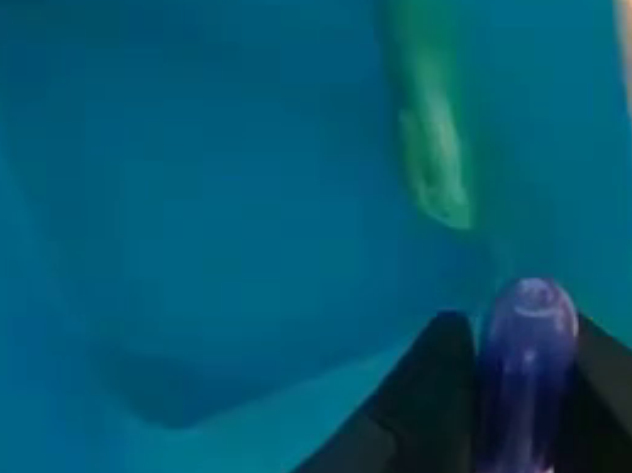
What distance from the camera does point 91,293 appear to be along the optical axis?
0.664 ft

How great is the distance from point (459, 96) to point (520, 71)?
0.024 m

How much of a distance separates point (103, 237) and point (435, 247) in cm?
8.4

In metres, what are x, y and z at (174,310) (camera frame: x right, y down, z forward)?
(-0.035, 0.019, 0.209)

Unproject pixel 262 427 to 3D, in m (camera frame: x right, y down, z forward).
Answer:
(-0.013, 0.051, 0.217)

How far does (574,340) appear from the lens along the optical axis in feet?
0.291

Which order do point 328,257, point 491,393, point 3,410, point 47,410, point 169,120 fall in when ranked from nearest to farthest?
point 491,393, point 3,410, point 47,410, point 169,120, point 328,257

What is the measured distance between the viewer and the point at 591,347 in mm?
89

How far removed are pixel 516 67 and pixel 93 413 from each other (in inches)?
5.06

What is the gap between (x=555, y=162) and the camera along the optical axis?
0.556ft

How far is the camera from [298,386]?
222 millimetres

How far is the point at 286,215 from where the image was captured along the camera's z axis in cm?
20.5

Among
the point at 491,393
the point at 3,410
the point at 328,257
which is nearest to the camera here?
the point at 491,393

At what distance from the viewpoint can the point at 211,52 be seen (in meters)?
0.188

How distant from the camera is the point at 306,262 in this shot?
0.691ft

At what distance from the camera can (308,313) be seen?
0.216 metres

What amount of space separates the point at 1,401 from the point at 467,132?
0.379ft

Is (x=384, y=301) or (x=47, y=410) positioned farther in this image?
(x=384, y=301)

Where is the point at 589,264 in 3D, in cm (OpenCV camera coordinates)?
(6.2, 0.6, 17.2)

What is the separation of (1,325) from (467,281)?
11.8 cm

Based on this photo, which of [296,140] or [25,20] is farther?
[296,140]

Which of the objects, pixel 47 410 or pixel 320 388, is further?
pixel 320 388

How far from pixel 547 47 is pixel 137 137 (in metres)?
0.096
